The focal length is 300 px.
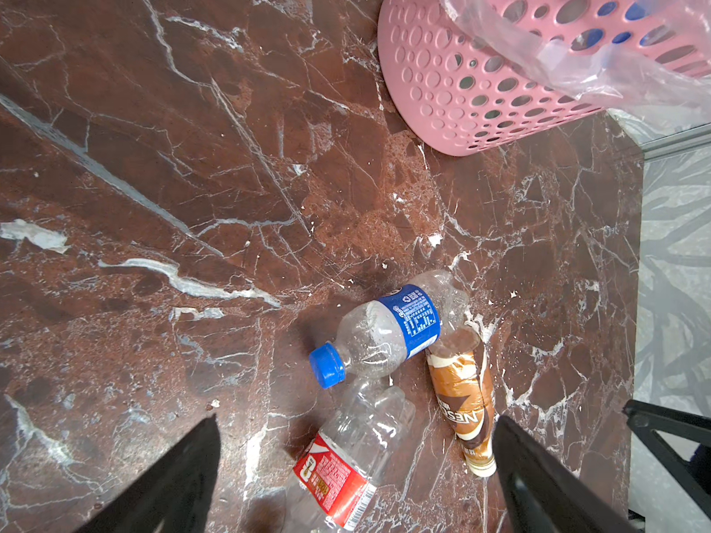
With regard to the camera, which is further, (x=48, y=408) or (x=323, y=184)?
(x=323, y=184)

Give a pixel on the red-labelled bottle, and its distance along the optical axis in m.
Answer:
(336,475), 0.219 m

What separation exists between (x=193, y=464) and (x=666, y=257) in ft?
2.957

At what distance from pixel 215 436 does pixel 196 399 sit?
0.523 feet

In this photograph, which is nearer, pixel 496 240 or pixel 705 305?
pixel 496 240

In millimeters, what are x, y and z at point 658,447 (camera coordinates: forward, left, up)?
(242, -246, -138)

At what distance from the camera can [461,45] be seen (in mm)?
232

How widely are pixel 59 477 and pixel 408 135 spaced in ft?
1.276

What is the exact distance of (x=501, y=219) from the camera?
0.411 metres

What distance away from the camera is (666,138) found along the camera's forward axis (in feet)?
2.148

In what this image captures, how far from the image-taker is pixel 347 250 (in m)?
0.294

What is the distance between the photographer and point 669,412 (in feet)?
0.978

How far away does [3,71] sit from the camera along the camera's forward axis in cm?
18.4

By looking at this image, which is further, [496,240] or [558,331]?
[558,331]

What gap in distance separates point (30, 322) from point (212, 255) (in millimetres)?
110

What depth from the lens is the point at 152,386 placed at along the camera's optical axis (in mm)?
213

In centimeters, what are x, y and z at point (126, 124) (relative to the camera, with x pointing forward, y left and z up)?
(21.3, 16.3, 9.4)

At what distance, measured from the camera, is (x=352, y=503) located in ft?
0.709
